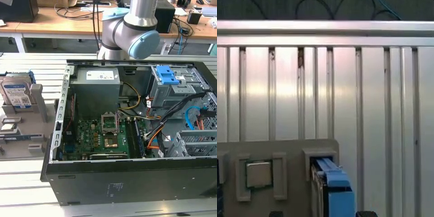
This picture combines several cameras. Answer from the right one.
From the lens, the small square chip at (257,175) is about 0.350 m away.
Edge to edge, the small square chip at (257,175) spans 0.031 m.
